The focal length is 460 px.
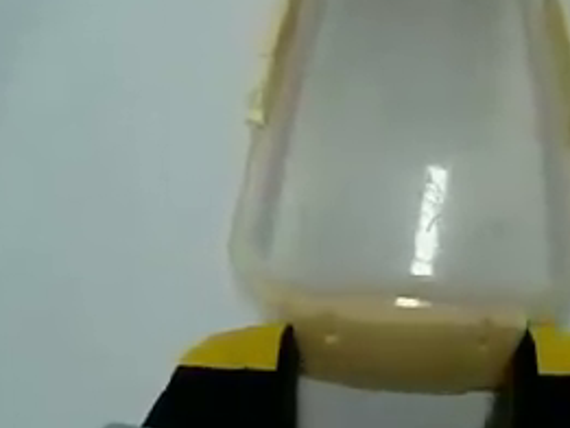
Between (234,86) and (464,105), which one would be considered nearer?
(464,105)

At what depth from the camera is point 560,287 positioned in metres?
0.122

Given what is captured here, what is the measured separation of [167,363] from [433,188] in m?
0.103

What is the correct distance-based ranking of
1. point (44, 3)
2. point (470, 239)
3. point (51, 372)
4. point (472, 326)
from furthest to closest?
point (44, 3), point (51, 372), point (470, 239), point (472, 326)

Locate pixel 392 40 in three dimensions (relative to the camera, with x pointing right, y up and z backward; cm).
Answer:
(4.0, 6.7, -16.7)

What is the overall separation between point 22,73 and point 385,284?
216 mm

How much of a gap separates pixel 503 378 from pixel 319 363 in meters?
0.048

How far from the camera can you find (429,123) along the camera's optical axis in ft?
0.478

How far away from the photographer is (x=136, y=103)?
18.9cm

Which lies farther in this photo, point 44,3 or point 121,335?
point 44,3

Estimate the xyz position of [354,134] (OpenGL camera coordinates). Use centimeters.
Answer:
(2.3, 2.6, -15.0)

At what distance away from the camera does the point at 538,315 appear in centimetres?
12.0

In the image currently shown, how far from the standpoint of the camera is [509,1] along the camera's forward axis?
16.5 centimetres

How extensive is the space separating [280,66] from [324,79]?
0.069 ft

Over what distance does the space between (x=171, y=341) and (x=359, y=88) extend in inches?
4.30

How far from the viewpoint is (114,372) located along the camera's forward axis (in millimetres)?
146

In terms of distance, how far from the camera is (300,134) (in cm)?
15.9

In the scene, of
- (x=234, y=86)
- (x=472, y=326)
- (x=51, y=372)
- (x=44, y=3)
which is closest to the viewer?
(x=472, y=326)

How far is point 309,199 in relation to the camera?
0.148m

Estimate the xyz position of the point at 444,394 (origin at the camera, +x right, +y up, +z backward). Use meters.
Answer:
(0.041, -0.053, -0.120)

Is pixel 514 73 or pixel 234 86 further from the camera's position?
pixel 234 86

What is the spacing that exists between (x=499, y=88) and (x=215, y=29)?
12.6 cm

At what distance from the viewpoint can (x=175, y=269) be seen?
0.156m
